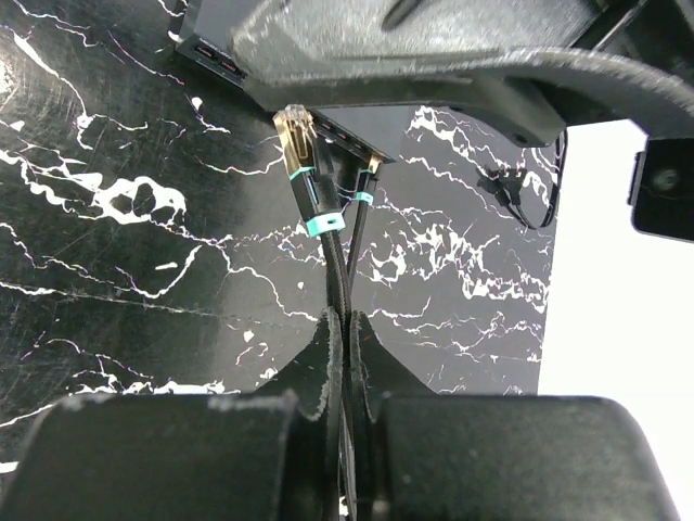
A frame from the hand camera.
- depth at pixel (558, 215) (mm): 586
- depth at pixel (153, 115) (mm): 217
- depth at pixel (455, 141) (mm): 405
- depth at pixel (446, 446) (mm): 31
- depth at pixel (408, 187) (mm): 358
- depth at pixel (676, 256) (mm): 482
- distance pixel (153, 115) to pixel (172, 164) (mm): 26
